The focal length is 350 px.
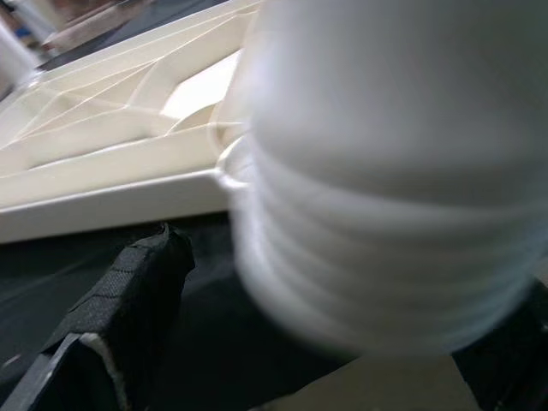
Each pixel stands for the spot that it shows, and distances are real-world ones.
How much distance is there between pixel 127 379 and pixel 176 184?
0.242 ft

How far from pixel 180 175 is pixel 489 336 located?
0.332 feet

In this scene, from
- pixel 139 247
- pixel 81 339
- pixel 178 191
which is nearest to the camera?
pixel 81 339

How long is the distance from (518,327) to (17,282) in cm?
18.9

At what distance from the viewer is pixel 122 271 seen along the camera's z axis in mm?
73

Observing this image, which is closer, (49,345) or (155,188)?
(49,345)

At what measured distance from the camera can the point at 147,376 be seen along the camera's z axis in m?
0.069

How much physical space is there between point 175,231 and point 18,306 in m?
0.104

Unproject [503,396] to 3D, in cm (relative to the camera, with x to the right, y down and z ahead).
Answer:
(4.3, 3.7, 6.6)

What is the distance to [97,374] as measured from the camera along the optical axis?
6.0 cm

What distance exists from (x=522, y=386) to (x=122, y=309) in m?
0.076

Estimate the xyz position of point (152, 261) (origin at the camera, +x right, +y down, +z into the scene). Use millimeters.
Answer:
(-28, 13, 78)

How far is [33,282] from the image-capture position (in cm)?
15.3

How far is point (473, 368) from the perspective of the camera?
72mm

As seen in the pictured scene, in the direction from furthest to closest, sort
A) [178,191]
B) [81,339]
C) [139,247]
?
1. [178,191]
2. [139,247]
3. [81,339]

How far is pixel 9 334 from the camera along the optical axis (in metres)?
0.138

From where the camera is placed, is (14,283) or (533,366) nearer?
(533,366)

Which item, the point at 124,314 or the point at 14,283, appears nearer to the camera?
the point at 124,314

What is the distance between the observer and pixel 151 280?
0.075m

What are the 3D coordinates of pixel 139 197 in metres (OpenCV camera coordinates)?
(-0.055, -0.003, 0.137)

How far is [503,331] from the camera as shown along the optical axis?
6.5 centimetres

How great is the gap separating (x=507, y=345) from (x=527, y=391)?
0.034 feet

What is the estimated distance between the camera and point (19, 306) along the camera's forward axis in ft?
0.481
